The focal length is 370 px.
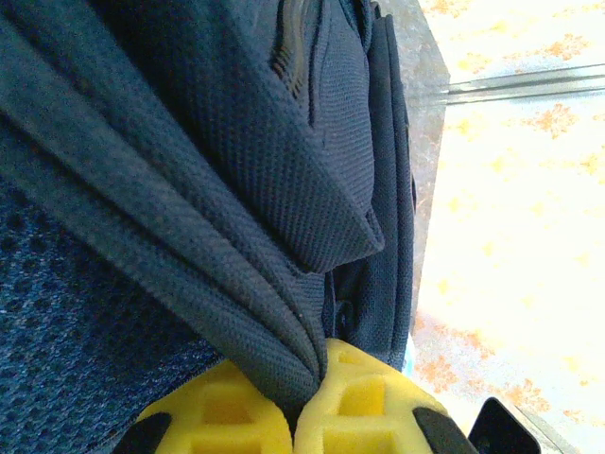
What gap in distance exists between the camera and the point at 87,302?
83mm

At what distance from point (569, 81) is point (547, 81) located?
0.093 ft

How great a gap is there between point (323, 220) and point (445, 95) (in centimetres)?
62.4

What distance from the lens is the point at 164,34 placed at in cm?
5.9

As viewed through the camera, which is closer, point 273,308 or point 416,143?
point 273,308

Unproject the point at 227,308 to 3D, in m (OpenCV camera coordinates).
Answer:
(-0.012, 0.014, 0.065)

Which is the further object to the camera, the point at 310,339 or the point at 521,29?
the point at 521,29

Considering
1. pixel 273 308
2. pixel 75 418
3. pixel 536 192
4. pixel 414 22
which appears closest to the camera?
pixel 273 308

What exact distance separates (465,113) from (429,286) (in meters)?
0.32

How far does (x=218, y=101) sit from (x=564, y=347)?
0.63 meters

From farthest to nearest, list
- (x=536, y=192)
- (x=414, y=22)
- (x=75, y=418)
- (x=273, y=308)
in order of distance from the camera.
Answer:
(x=536, y=192) > (x=414, y=22) > (x=75, y=418) > (x=273, y=308)

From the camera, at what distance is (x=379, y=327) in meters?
0.14

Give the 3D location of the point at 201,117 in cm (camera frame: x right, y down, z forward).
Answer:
(-1.7, -1.9, 6.6)

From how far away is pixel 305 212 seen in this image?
0.262ft

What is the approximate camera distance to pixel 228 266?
2.51 inches

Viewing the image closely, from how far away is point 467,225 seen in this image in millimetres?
632

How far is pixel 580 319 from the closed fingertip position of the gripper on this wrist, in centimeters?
58.5

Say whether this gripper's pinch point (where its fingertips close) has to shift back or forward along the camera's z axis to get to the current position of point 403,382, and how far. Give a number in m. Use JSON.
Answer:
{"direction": "back", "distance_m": 0.023}

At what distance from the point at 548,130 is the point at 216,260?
0.68 meters

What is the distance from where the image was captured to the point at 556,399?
51.5 cm

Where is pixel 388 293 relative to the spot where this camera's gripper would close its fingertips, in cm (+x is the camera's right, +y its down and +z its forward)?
(3.1, -1.1, 4.1)

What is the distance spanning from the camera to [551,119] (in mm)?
583

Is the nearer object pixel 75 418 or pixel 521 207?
pixel 75 418

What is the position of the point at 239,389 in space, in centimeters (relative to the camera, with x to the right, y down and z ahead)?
(-1.1, 3.1, 7.1)

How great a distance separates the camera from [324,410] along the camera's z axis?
0.207 feet

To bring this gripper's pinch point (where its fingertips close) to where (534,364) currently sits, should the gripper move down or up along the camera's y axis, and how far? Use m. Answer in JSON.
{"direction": "down", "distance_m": 0.165}

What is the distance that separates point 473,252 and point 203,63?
0.64 meters
